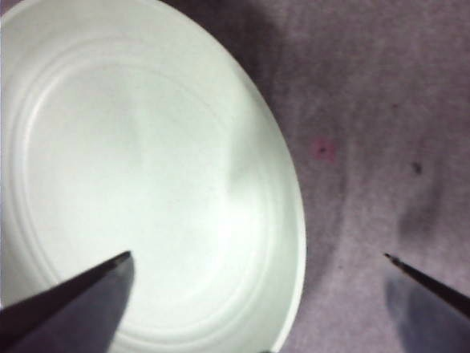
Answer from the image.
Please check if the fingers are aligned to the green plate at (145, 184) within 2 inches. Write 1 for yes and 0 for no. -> 0
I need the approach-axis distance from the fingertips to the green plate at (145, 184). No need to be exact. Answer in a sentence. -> The approach depth from the fingertips to the green plate at (145, 184) is about 0.06 meters.
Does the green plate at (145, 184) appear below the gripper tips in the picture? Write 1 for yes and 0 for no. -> 0.
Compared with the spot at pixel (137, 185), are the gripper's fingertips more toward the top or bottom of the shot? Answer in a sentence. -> The gripper's fingertips are closer to the bottom edge than the spot at pixel (137, 185).
